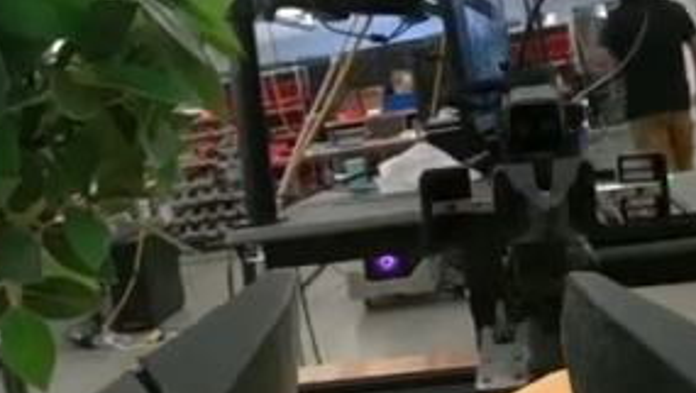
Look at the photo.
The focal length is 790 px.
Depth check: which is nearer the camera, the spot at 501,374 or the spot at 162,135? Tell me briefly. The spot at 162,135, it seems.
Which is the more distant of the spot at 6,120 and the spot at 203,386? Answer in a sentence. I think the spot at 6,120.
If I drew a straight line from the spot at 274,372 to the spot at 501,374, how long would it be, in centimetres? Answer in a sentence. It's about 68 cm.
How much deeper does the spot at 194,8 sit in the image than the spot at 577,325, in centimetres? Tell me briefly. Roughly 21 cm.
